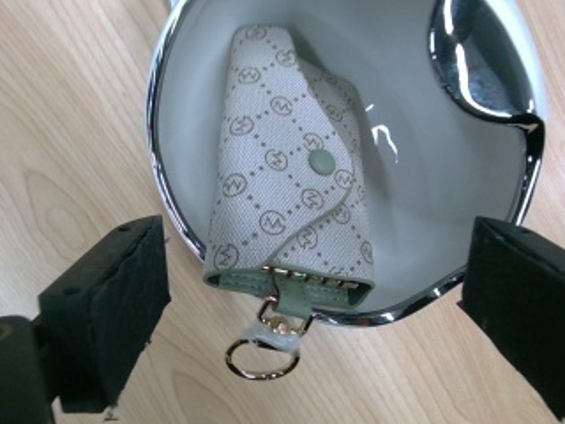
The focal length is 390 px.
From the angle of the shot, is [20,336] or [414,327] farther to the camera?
[414,327]

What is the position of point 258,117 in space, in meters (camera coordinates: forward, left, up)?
(0.137, 0.008, 0.034)

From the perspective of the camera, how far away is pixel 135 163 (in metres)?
0.19

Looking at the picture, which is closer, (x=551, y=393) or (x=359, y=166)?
(x=551, y=393)

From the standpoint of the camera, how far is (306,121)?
0.14 m

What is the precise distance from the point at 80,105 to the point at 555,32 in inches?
11.30

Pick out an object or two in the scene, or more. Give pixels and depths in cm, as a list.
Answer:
- patterned grey key pouch [288, 177]: 13.0 cm

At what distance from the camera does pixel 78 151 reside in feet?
0.62

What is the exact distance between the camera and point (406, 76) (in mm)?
154

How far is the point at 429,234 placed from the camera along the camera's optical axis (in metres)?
0.15

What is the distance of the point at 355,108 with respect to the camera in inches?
6.67

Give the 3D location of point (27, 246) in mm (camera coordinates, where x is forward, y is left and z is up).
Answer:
(185, 124, -17)

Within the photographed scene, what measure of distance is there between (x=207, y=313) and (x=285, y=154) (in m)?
0.11

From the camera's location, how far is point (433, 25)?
9.9 centimetres

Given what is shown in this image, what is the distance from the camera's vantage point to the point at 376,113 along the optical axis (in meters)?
0.17

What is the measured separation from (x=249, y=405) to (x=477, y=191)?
6.51 inches

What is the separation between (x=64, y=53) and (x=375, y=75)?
0.15 metres

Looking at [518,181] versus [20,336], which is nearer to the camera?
[20,336]
